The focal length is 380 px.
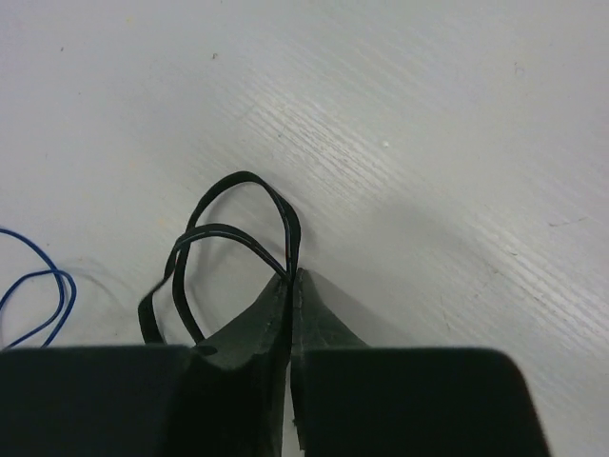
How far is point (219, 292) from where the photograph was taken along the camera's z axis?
158mm

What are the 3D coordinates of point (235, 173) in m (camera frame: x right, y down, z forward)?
(-0.029, -0.023, 0.154)

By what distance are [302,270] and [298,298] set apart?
0.034 m

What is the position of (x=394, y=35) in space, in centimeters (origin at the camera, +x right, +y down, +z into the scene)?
(3.4, -7.4, 14.2)

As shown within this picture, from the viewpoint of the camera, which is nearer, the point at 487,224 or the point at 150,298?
the point at 487,224

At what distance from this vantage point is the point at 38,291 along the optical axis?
0.176 m

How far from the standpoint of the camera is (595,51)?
130mm

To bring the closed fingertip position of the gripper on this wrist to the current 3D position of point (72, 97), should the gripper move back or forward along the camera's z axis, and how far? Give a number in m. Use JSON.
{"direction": "forward", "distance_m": 0.020}

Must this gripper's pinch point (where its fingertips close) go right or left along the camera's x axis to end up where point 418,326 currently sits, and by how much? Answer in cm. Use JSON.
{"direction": "right", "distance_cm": 4.8}

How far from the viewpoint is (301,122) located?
150 mm

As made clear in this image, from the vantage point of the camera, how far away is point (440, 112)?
0.460 ft

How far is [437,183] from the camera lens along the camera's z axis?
5.57 inches

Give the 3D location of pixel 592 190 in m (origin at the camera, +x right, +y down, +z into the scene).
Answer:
(0.101, -0.014, 0.132)

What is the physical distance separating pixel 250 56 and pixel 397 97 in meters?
0.062

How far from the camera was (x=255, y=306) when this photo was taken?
0.344 feet

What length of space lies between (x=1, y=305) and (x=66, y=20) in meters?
0.137

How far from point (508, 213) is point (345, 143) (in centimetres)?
6.6

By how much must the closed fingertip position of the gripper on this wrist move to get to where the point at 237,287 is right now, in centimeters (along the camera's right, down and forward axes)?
(-2.3, 0.4, 0.7)

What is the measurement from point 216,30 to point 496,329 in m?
0.162

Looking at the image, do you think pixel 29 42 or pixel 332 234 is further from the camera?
pixel 29 42

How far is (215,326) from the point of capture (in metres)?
0.158

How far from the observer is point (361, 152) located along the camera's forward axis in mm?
146

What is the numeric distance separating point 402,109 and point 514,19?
5.0cm

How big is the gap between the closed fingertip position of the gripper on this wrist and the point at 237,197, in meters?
0.041

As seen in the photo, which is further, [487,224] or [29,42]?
[29,42]
